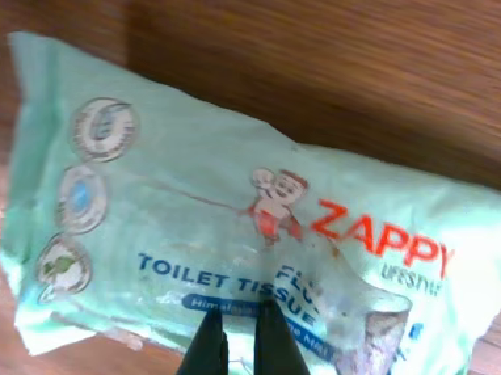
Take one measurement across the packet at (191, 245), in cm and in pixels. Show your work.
True span ≈ 12.5 cm
Opposite edges: (10, 186), (475, 340)
Span in the image = √((475 - 10)² + (340 - 186)²) = 490 px
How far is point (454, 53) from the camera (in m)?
0.101
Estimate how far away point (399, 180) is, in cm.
9.6
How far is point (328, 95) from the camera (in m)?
0.108
